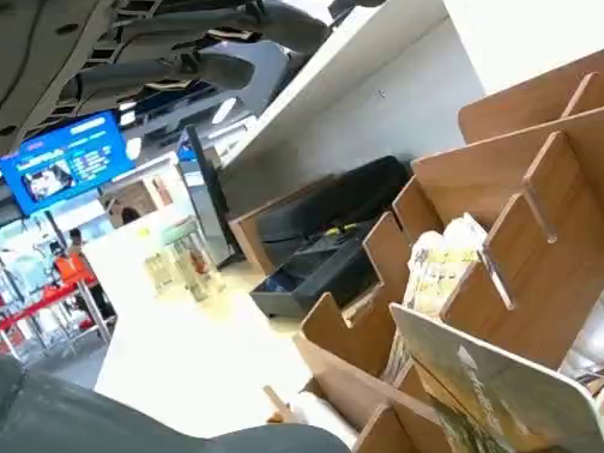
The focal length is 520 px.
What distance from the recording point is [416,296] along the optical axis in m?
0.212

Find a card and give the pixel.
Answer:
(519,410)

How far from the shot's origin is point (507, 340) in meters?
0.151

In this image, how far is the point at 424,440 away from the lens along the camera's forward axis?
5.32 inches

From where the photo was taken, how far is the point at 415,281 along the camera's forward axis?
217 mm
